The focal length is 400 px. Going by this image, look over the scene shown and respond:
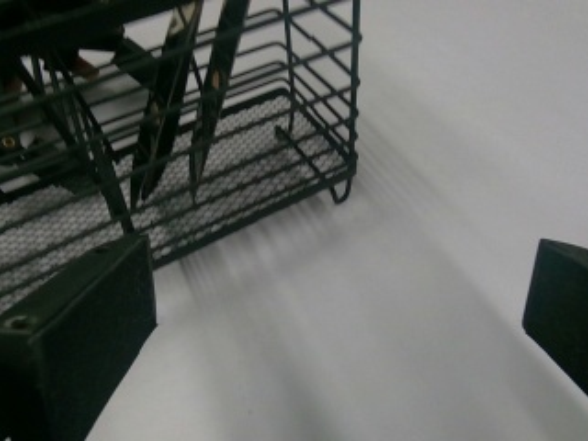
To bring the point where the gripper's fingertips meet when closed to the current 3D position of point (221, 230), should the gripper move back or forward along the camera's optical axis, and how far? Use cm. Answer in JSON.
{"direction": "forward", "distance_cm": 6.6}

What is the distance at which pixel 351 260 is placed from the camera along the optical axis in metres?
0.197

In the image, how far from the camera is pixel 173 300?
0.635 ft

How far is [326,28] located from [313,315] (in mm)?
250

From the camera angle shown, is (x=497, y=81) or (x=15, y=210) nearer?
(x=15, y=210)

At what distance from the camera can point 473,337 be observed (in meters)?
0.168

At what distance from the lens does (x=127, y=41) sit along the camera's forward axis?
0.858 feet

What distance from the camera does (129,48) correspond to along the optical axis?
26.4cm

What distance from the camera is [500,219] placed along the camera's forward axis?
202 millimetres

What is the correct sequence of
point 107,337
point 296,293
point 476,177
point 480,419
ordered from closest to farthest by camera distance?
1. point 107,337
2. point 480,419
3. point 296,293
4. point 476,177

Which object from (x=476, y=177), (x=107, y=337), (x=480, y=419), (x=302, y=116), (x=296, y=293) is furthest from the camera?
(x=302, y=116)

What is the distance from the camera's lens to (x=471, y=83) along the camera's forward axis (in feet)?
0.880

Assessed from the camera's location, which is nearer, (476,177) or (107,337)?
(107,337)

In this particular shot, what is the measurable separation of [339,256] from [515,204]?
3.81 inches

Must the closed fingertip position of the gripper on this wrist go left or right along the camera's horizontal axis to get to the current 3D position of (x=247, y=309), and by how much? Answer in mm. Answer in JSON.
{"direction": "left", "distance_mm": 32}

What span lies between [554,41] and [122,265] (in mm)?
338

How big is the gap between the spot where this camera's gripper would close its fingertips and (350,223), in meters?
0.099

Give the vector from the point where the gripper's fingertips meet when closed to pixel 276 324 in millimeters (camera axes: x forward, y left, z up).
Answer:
(69, 18, -40)

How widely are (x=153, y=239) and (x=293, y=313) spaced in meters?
0.088

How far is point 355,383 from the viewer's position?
0.533 ft

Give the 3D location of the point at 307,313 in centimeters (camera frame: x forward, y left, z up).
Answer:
(18.2, -0.6, -4.2)

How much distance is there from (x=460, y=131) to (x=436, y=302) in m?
0.117

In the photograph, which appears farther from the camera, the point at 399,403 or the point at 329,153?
the point at 329,153

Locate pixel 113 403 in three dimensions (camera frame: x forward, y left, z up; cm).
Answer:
(16.8, 7.6, -7.7)

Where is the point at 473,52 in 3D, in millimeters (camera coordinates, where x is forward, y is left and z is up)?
(288, -131, 123)

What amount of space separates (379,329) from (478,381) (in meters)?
0.043

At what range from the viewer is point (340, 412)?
6.15 inches
